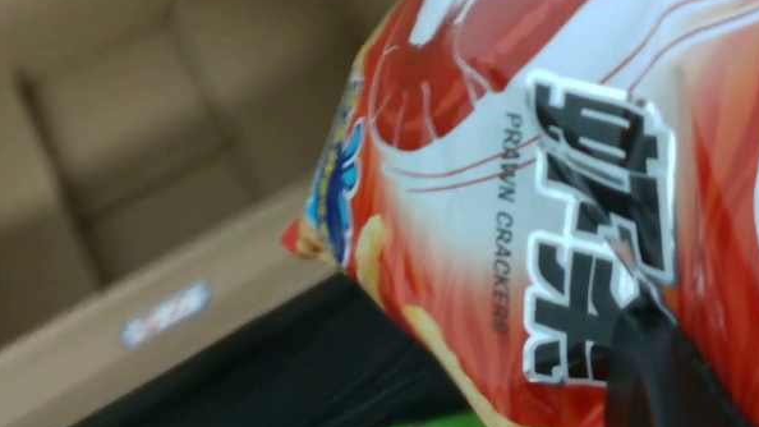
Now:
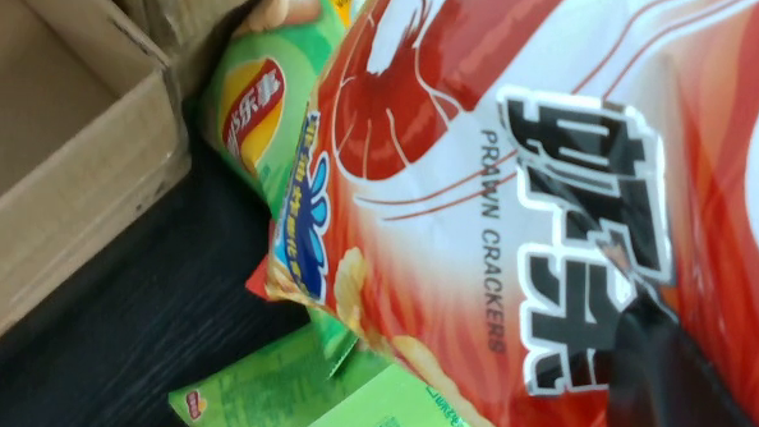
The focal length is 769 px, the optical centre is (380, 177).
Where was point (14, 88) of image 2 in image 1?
[313, 93]
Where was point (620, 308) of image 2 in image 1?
moved
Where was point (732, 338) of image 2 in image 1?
on the gripper
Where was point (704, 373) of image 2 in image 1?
on the gripper
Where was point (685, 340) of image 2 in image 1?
on the gripper
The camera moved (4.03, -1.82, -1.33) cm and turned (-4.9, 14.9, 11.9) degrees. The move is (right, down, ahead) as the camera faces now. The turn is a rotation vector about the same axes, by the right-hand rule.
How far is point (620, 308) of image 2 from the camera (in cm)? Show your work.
Match in image 1: it moved, so can't triangulate
Depth by eye ≈ 10.9 cm
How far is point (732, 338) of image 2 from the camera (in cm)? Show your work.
Match in image 1: it moves with the camera, so can't triangulate
Depth by eye ≈ 9.4 cm
